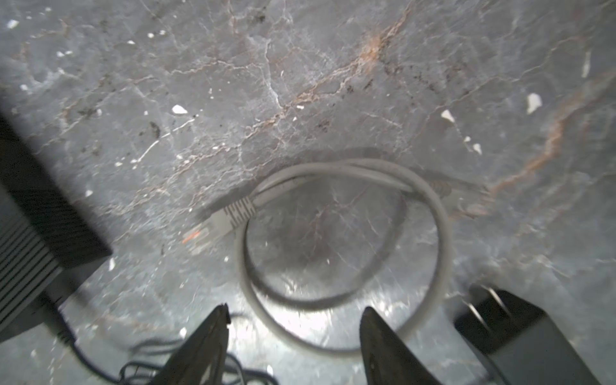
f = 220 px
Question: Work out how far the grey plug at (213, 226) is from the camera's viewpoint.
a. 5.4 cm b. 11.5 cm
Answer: b. 11.5 cm

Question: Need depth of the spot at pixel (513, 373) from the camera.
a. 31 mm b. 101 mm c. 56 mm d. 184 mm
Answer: b. 101 mm

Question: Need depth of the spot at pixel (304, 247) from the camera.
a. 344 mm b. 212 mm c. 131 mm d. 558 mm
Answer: c. 131 mm

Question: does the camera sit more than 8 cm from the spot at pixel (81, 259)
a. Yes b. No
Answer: a. Yes

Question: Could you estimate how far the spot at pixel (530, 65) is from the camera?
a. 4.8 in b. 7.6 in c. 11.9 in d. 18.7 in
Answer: a. 4.8 in

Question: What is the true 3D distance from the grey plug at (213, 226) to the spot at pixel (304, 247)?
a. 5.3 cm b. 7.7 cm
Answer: a. 5.3 cm

